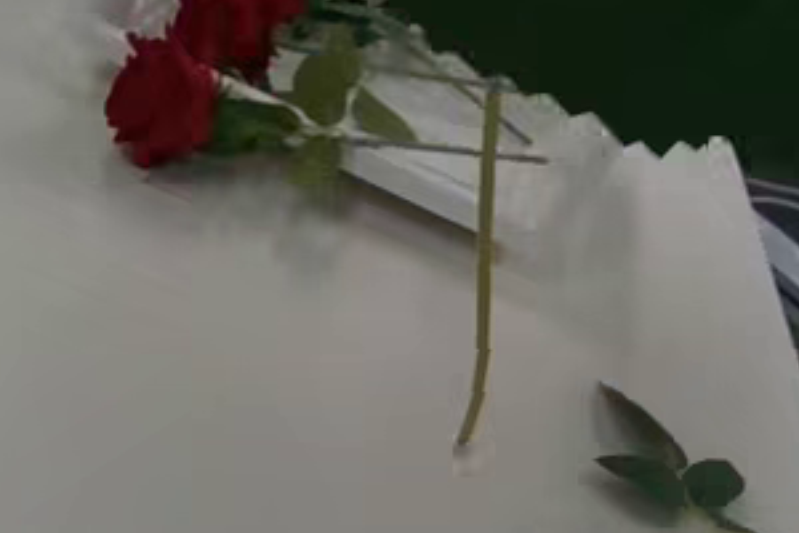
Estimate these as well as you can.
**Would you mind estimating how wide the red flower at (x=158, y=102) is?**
6.6 cm

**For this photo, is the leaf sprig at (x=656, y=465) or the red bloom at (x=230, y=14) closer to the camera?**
The leaf sprig

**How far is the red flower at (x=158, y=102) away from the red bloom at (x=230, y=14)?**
11.3 cm

